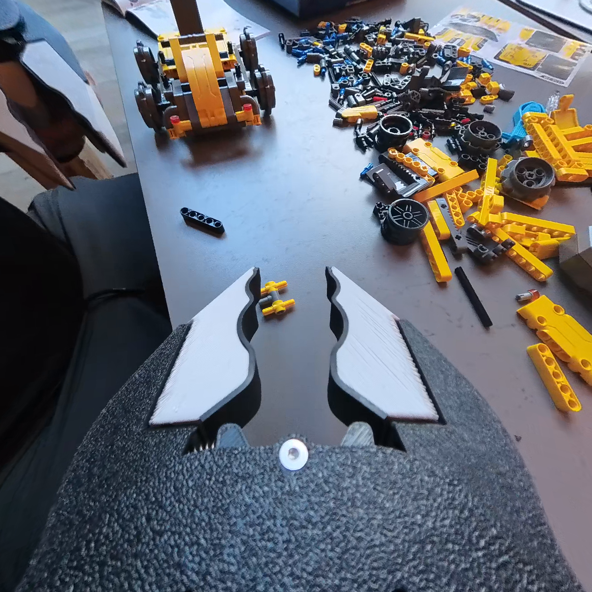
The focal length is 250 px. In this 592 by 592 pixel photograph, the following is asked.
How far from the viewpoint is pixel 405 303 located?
0.178 m

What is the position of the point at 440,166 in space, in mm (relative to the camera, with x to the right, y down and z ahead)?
(131, -118, 226)

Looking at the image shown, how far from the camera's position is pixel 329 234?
204 mm

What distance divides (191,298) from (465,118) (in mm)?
327

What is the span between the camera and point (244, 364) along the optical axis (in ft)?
0.252

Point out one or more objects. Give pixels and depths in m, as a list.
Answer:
- black axle (472,296): 0.176 m
- black five-hole beam (202,221): 0.199 m
- dark table (288,192): 0.224 m

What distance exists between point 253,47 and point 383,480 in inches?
15.19

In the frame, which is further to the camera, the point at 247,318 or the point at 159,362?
the point at 247,318

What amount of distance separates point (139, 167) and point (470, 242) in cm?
30.1

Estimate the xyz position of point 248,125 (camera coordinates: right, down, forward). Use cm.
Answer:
(-5.0, -18.0, 26.2)

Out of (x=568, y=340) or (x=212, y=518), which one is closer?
(x=212, y=518)

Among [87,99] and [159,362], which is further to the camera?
[87,99]

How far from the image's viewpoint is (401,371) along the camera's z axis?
0.246ft

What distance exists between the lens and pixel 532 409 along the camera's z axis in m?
0.149

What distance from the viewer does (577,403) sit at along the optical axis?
0.145 meters

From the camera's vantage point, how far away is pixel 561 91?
0.289m

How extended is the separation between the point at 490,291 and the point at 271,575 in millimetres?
211

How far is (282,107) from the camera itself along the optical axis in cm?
27.6
